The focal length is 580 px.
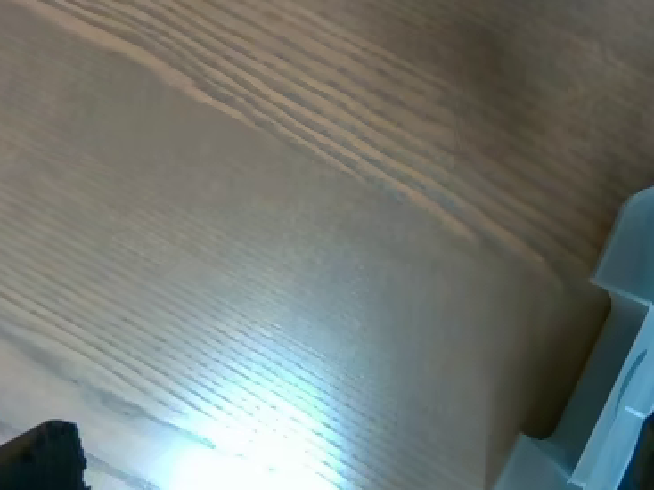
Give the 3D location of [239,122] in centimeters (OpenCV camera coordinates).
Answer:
(-5.4, -7.6, 36.1)

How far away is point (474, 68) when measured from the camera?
355 millimetres

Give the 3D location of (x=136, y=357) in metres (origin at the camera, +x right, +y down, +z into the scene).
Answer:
(-0.119, 0.070, 0.365)

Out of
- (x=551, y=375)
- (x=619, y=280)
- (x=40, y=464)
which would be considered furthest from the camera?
(x=551, y=375)

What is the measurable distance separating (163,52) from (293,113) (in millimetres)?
90

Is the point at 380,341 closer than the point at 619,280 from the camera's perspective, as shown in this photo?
No

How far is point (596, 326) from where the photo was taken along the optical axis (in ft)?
1.157

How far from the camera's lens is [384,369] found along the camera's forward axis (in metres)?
0.359

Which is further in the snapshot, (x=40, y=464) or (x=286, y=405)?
(x=286, y=405)

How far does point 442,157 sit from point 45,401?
29.2 centimetres

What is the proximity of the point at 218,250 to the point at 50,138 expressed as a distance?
0.127m

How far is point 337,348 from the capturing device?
14.16 inches

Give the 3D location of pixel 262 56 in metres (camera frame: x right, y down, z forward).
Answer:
(-0.040, -0.117, 0.360)

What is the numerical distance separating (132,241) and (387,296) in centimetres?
16.2

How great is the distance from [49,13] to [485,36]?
0.273 metres

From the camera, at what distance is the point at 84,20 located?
1.196ft

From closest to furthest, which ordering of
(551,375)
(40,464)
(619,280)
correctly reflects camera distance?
1. (40,464)
2. (619,280)
3. (551,375)

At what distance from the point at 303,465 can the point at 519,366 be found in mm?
148

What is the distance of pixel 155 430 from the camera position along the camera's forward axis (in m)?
0.365

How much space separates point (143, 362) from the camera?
36.5 cm

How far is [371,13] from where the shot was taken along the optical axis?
357 millimetres

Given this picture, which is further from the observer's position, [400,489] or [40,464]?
[400,489]

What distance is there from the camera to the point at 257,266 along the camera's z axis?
1.186 feet
